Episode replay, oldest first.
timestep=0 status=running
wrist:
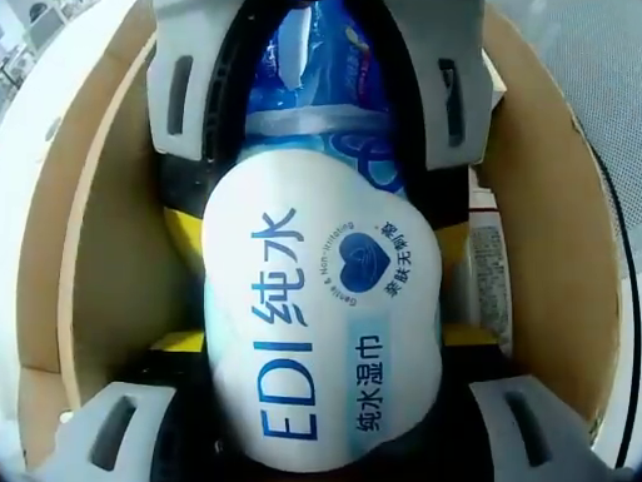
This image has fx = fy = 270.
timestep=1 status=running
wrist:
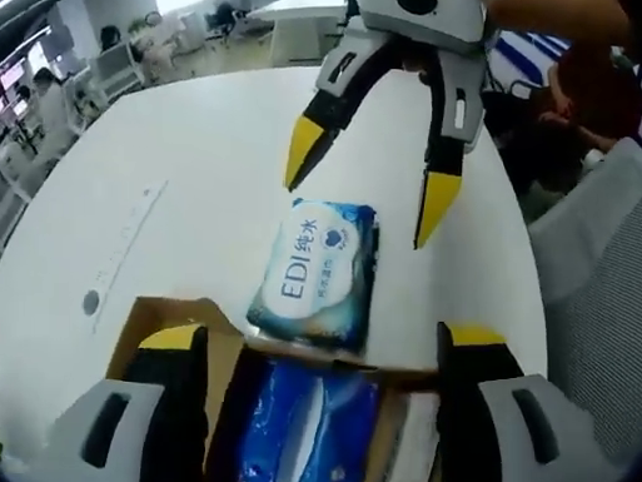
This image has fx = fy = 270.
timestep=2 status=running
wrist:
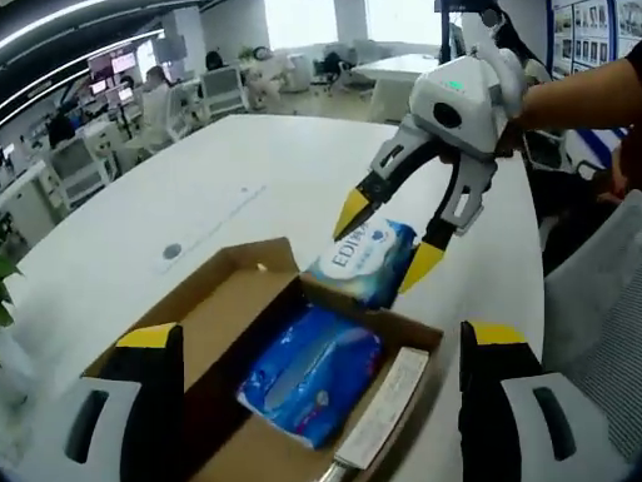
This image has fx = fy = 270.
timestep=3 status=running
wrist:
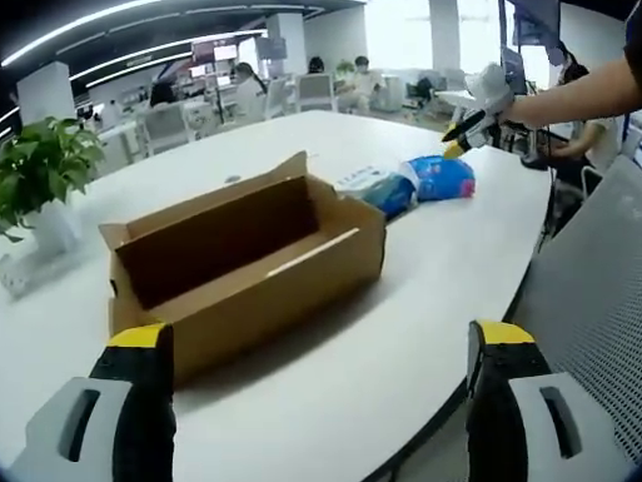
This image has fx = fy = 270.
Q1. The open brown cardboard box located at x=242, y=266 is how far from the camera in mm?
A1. about 357 mm

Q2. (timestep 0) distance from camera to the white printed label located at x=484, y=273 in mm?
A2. about 99 mm

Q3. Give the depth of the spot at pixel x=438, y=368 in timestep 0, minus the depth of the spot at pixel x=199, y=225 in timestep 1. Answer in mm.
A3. -264 mm

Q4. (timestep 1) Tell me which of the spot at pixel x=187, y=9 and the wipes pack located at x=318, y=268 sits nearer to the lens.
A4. the wipes pack located at x=318, y=268

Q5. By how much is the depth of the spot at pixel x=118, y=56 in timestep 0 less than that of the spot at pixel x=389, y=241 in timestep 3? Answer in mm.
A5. 225 mm

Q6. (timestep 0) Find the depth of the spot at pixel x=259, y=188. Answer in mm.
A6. about 78 mm

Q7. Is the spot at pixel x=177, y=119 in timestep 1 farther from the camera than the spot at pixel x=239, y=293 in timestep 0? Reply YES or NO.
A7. YES

